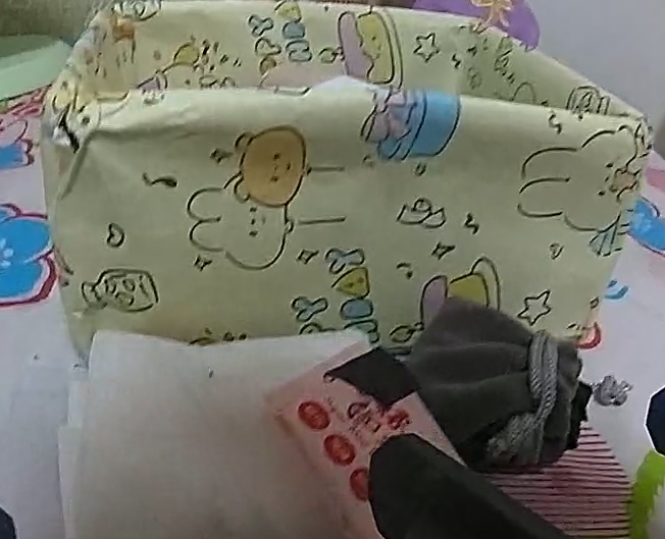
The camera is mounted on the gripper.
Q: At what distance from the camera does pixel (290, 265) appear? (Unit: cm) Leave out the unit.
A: 18.7
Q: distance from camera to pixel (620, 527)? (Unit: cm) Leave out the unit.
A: 17.4
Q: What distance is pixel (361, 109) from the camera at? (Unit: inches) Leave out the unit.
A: 6.5
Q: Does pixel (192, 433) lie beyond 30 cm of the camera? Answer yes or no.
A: No
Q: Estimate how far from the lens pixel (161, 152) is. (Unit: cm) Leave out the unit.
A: 15.7
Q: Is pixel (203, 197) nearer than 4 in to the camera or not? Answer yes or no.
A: No
